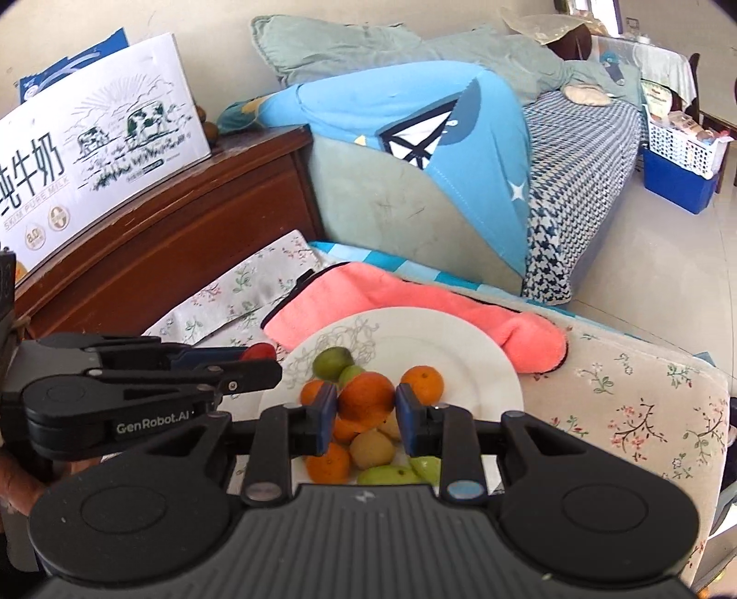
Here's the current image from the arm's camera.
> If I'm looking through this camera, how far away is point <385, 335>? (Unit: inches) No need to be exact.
It's about 12 inches away.
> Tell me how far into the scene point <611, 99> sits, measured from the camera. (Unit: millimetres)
Close to 1027 millimetres.
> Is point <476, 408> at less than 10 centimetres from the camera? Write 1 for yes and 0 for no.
0
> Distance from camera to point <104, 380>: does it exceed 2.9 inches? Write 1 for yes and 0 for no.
1
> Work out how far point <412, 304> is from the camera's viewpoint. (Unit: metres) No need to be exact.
Approximately 0.32 metres.
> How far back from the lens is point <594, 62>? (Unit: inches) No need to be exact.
About 42 inches from the camera.
